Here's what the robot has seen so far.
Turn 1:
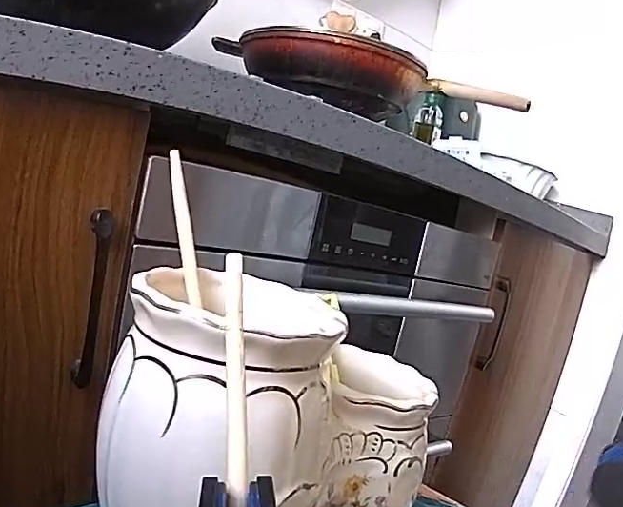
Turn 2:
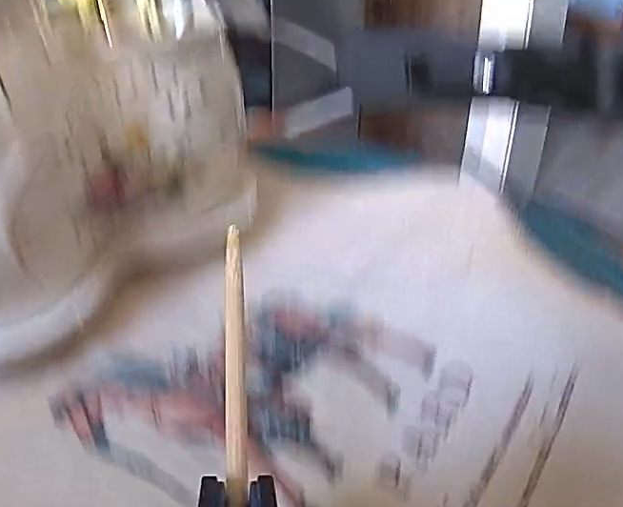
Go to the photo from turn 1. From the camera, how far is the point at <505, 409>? 1051mm
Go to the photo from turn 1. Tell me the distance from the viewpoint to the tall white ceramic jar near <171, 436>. 189mm
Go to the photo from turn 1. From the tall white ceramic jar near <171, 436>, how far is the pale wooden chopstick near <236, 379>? 61mm
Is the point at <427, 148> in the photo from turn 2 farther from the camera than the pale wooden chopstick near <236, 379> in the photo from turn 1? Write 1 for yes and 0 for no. 1
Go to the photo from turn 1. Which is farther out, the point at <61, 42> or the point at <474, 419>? the point at <474, 419>
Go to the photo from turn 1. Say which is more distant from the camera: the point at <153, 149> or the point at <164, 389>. the point at <153, 149>
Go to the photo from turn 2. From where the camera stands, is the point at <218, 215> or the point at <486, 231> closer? the point at <218, 215>
